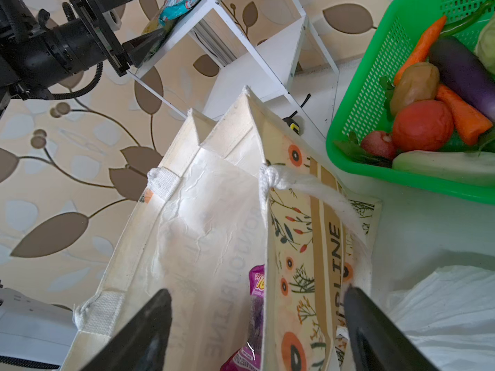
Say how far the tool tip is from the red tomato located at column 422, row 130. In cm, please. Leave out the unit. 33.7
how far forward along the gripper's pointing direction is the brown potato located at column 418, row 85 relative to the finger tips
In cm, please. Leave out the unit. 31.2
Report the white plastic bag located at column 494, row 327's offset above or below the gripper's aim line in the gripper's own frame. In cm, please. 13.7 down
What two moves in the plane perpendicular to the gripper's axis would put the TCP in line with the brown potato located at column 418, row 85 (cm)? 25.0 right, then 3.3 up
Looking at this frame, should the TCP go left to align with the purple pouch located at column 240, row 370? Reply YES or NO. YES
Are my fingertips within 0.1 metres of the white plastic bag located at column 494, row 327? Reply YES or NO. NO
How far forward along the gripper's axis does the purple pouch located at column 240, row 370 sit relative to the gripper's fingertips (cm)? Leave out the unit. 8.1
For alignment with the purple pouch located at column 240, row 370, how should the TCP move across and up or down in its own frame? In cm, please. 2.0 left, then 23.0 down
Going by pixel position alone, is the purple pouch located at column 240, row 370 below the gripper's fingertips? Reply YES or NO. YES
